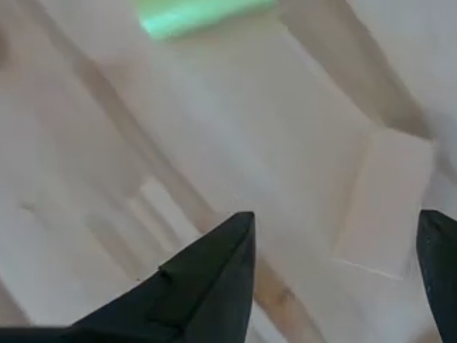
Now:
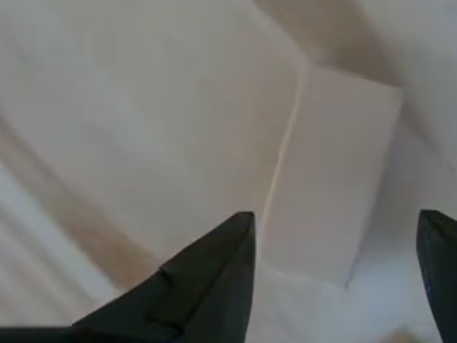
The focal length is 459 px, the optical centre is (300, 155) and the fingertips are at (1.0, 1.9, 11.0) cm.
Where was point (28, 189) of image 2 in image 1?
[182, 209]
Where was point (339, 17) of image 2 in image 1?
[394, 98]
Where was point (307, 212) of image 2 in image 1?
[371, 226]
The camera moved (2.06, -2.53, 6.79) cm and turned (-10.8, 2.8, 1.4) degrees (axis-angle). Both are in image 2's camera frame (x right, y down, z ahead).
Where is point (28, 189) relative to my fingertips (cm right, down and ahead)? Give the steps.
Match in image 1: (182, 209)
Lens distortion: small
Without the rotation = (182, 209) rotated by (10.8, -2.8, -1.4) degrees = (159, 125)
Shift in x = 159 - 28 = 131 px
Pixels from centre = 159 - 300 = -141 px
Depth = (focal length * move right - pixels from centre * move ahead) / shift = (459 * 2.06 - (-141) * 6.79) / 131 = (945.54 - (-957.39)) / 131 = 1902.93 / 131 = 14.5 cm
Right of the camera = (x - centre x) * depth / focal length = (28 - 300) * 14.5 / 459 = -8.6 cm
Down from the camera = (y - centre y) * depth / focal length = (189 - 155) * 14.5 / 459 = 1.1 cm
From the fingertips = (right, down, depth) - fingertips = (-8.6, 1.1, 14.5) - (1.0, 1.9, 11.0) = (-9.6, -0.8, 3.5) cm
Is that point where the fingertips would close? no
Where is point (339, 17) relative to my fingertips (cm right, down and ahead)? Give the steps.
Match in image 1: (394, 98)
Lens distortion: small
Without the rotation = (394, 98) rotated by (10.8, -2.8, -1.4) degrees = (372, 6)
Shift in x = 372 - 339 = 33 px
Pixels from centre = 372 - 300 = 72 px
Depth = (focal length * move right - pixels from centre * move ahead) / shift = (459 * 2.06 - 72 * 6.79) / 33 = (945.54 - 488.88) / 33 = 456.66 / 33 = 13.8 cm
Right of the camera = (x - centre x) * depth / focal length = (339 - 300) * 13.8 / 459 = 1.2 cm
Down from the camera = (y - centre y) * depth / focal length = (17 - 155) * 13.8 / 459 = -4.1 cm
From the fingertips = (right, down, depth) - fingertips = (1.2, -4.1, 13.8) - (1.0, 1.9, 11.0) = (0.2, -6.0, 2.8) cm
Is that point where the fingertips would close? no
